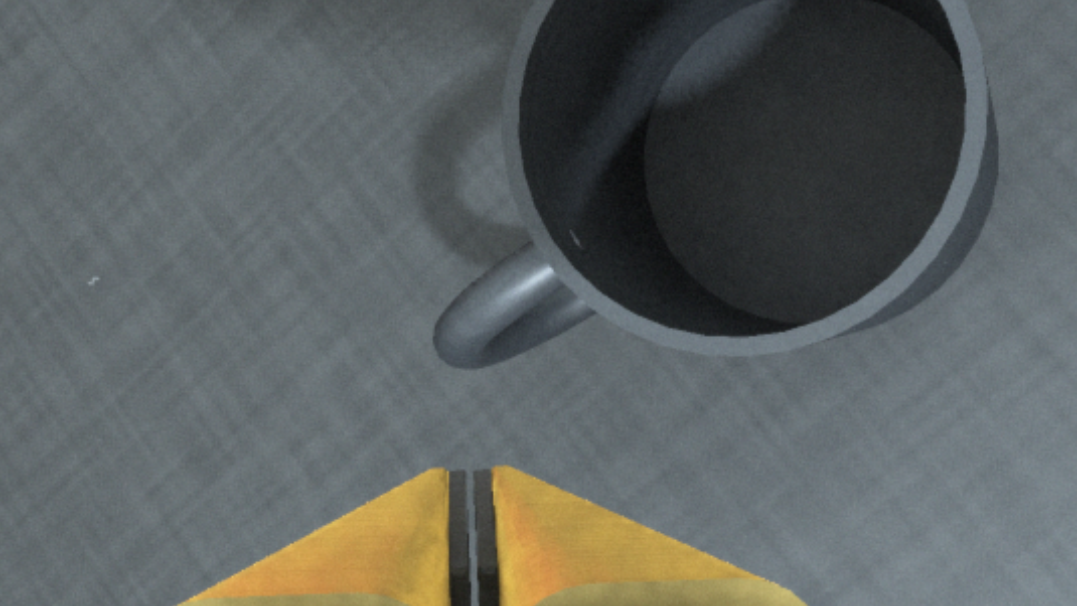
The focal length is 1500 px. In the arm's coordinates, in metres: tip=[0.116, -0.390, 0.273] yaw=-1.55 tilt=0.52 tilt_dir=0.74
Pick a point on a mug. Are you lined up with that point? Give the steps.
Mug: pixel (735, 129)
Where the gripper would land: (757, 401)
Gap right in the picture ≈ -0.002 m
Gap up in the picture ≈ 0.059 m
Picture right, in the arm's axes = (cos(yaw), sin(yaw)) = (cos(-1.55), sin(-1.55)) = (0.021, -1.000)
Picture up, in the arm's axes = (-sin(yaw), cos(yaw)) = (1.000, 0.021)
Move = gap right × picture right + gap up × picture up = -0.002 × (0.021, -1.000) + 0.059 × (1.000, 0.021) = (0.059, 0.003) m
Goal = tip + move = (0.116, -0.390) + (0.059, 0.003) = (0.175, -0.387) m
Distance to move = √(0.059² + 0.003²) = 0.059 m
Lined up (within 0.02 m)? 0.059 ≥ 0.02, so no
